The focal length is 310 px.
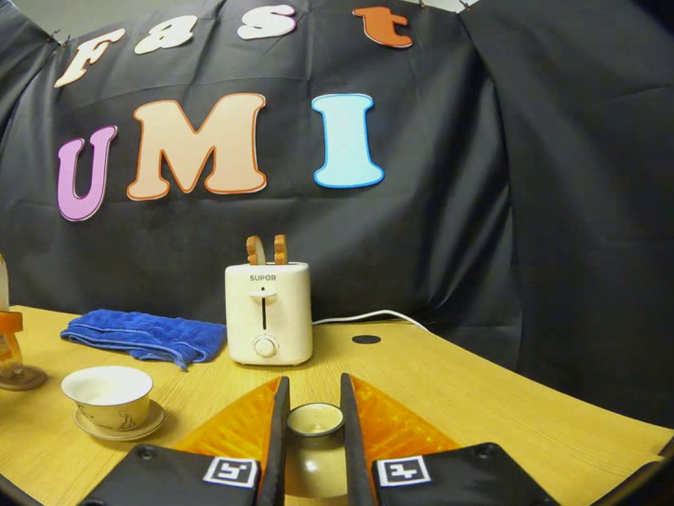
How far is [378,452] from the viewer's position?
0.08 meters

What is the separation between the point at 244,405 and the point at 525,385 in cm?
38.1

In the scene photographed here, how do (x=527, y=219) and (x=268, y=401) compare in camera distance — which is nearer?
(x=268, y=401)

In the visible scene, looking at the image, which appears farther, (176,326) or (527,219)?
(527,219)

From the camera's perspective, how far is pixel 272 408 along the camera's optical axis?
0.11 meters

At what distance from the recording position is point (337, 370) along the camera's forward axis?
437 mm

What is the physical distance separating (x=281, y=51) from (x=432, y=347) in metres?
1.07

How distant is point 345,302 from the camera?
2.617 ft

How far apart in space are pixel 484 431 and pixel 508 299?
62.6 cm

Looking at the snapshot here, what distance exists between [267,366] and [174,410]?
7.89 inches

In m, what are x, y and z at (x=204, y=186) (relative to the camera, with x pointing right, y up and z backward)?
(-0.370, 0.212, -0.754)

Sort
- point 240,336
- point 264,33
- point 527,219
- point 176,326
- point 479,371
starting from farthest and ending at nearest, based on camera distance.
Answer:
point 264,33
point 527,219
point 176,326
point 240,336
point 479,371

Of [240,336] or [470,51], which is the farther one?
[470,51]

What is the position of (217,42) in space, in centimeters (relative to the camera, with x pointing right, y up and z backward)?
(-40.7, 84.9, -73.8)

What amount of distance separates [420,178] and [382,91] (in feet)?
1.17

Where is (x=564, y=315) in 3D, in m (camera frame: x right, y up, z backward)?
(0.573, -0.177, -0.571)

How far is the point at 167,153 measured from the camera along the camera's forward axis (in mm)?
718

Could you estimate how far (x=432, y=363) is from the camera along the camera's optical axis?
446mm

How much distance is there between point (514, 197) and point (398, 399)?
716 millimetres

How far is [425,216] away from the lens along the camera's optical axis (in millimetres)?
794

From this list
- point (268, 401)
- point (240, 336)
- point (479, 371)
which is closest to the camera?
point (268, 401)

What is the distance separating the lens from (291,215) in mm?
807

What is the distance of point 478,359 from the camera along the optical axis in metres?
0.44
